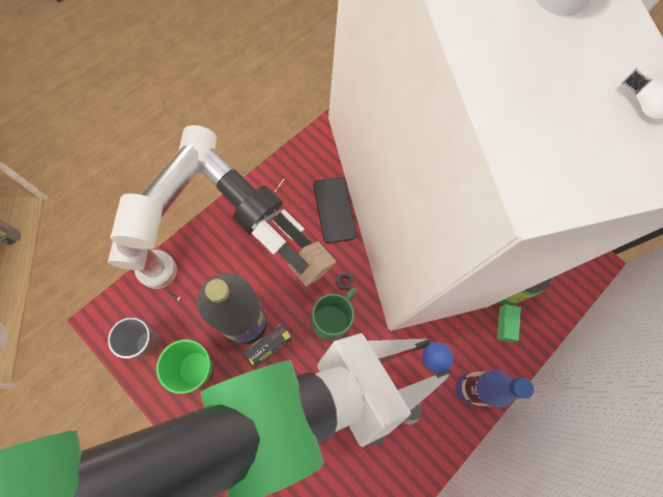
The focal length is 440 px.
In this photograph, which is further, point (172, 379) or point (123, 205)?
point (172, 379)

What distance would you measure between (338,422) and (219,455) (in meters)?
0.145

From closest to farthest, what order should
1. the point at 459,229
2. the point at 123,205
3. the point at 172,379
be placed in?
the point at 459,229 < the point at 123,205 < the point at 172,379

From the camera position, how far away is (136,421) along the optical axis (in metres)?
1.425

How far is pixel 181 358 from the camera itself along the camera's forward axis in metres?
0.858

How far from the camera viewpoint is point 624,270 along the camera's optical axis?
0.963 m

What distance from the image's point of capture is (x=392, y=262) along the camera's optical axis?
0.765 m

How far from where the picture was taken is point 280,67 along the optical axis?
187.1 cm

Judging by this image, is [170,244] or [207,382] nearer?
[207,382]

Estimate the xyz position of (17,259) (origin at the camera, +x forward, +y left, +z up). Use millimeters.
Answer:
(1553, 1103, -38)

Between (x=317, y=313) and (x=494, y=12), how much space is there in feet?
2.068

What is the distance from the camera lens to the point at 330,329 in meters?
0.902

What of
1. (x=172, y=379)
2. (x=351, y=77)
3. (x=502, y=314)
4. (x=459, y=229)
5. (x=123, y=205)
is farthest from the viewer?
(x=502, y=314)

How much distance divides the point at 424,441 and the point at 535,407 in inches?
8.41

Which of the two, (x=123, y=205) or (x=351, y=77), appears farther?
(x=351, y=77)

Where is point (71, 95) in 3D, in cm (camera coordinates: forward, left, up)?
(177.4, 104.0, 61.2)

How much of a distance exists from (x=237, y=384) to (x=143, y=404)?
52.8 centimetres

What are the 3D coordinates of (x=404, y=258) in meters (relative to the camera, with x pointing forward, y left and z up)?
(0.685, -0.113, -0.015)

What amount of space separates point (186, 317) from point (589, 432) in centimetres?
71.6

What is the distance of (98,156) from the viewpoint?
5.576ft

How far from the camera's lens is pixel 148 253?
0.800 meters

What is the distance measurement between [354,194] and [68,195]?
4.078 feet

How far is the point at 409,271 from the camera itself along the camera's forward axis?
2.210 ft
